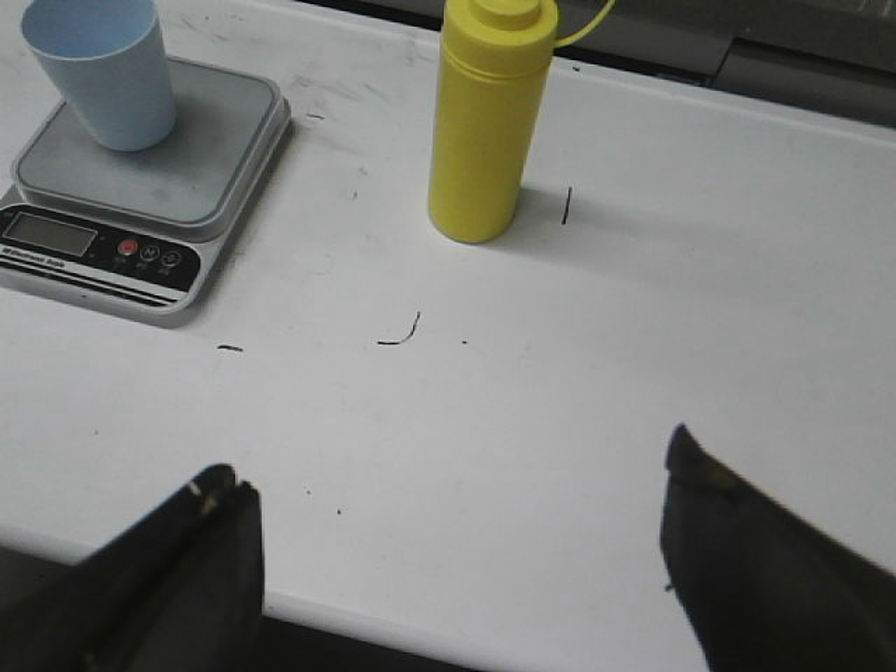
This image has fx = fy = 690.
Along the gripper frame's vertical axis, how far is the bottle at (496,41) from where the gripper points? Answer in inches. 3.1 in up
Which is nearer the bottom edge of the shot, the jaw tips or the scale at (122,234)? the jaw tips
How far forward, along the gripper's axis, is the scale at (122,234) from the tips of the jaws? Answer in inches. approximately 13.3 in
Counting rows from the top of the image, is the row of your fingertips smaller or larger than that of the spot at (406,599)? smaller
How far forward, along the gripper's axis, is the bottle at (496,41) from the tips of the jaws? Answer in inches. approximately 11.0 in
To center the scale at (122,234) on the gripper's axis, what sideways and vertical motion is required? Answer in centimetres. 21.2 cm to the left and 3.5 cm down
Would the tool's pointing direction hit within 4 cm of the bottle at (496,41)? no
